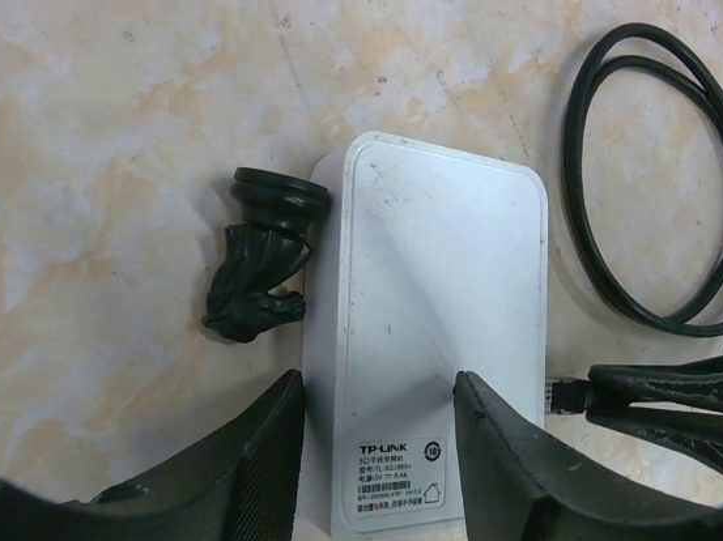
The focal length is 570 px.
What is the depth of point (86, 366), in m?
0.129
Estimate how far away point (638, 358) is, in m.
0.228
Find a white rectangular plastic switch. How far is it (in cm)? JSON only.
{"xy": [428, 264], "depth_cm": 14.8}
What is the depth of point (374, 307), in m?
0.140
